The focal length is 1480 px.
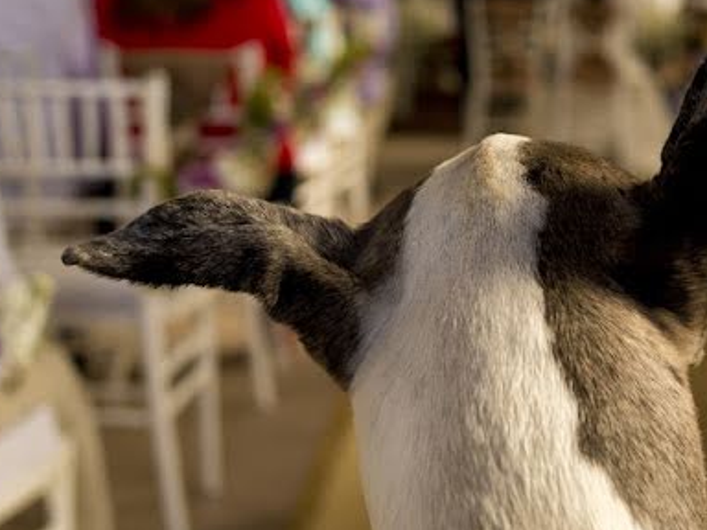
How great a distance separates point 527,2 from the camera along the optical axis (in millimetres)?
7872

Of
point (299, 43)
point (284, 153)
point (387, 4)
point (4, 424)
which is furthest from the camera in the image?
point (387, 4)

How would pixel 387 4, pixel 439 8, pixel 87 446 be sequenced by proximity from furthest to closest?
pixel 439 8
pixel 387 4
pixel 87 446

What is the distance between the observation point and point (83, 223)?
12.7ft

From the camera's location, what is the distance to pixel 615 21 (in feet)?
28.4

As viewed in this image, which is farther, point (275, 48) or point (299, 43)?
point (299, 43)

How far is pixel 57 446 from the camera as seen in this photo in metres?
2.43

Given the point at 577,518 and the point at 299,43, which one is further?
the point at 299,43

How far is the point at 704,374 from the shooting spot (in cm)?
418

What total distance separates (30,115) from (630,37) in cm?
516

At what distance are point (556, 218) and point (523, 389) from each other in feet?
0.32

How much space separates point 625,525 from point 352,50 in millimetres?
3903

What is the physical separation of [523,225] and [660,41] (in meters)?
6.40

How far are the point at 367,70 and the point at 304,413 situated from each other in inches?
102

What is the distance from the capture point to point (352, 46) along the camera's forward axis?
460 centimetres

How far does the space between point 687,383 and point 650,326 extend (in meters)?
0.05

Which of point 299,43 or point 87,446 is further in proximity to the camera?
point 299,43

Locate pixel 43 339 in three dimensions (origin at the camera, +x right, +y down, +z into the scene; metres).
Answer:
(-0.53, 0.13, 2.66)

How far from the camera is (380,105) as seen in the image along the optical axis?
22.2 feet

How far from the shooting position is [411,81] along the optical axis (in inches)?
378

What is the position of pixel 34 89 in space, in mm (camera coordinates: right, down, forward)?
(-638, -356, 3066)

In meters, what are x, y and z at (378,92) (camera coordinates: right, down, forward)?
(0.11, -0.76, 6.53)

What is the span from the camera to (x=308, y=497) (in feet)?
11.3
